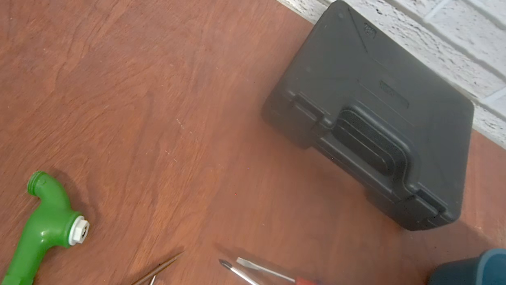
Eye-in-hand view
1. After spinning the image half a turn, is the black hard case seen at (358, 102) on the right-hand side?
No.
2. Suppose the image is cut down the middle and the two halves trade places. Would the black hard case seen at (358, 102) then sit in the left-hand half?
Yes.
